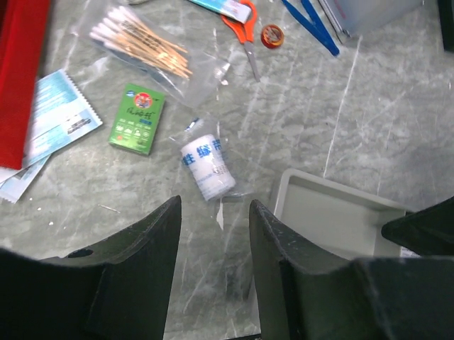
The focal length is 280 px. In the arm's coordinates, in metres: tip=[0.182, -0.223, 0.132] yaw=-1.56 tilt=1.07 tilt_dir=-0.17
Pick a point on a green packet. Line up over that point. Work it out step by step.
Green packet: at (135, 127)
Where the gripper would land: (179, 208)
Gap right in the picture ≈ -0.044 m
Gap up in the picture ≈ 0.070 m
Picture right, in the arm's axes = (cos(yaw), sin(yaw)) = (cos(-1.56), sin(-1.56)) = (0.011, -1.000)
Picture up, in the arm's axes = (-sin(yaw), cos(yaw)) = (1.000, 0.011)
Move = gap right · picture right + gap up · picture up = -0.044 · (0.011, -1.000) + 0.070 · (1.000, 0.011) = (0.070, 0.045) m
New position = tip + move = (0.182, -0.223) + (0.070, 0.045) = (0.252, -0.178) m
Length of the move = √(0.070² + 0.045²) = 0.083 m
Lined up before moving (within 0.02 m)? 0.083 ≥ 0.02, so no
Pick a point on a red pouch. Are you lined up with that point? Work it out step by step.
Red pouch: at (23, 17)
Where the gripper would land: (179, 208)
Gap right in the picture ≈ -0.135 m
Gap up in the picture ≈ 0.149 m
Picture right, in the arm's axes = (cos(yaw), sin(yaw)) = (cos(-1.56), sin(-1.56)) = (0.011, -1.000)
Picture up, in the arm's axes = (-sin(yaw), cos(yaw)) = (1.000, 0.011)
Move = gap right · picture right + gap up · picture up = -0.135 · (0.011, -1.000) + 0.149 · (1.000, 0.011) = (0.148, 0.137) m
New position = tip + move = (0.182, -0.223) + (0.148, 0.137) = (0.330, -0.086) m
Length of the move = √(0.148² + 0.137²) = 0.202 m
Lined up (within 0.02 m)? 0.202 ≥ 0.02, so no
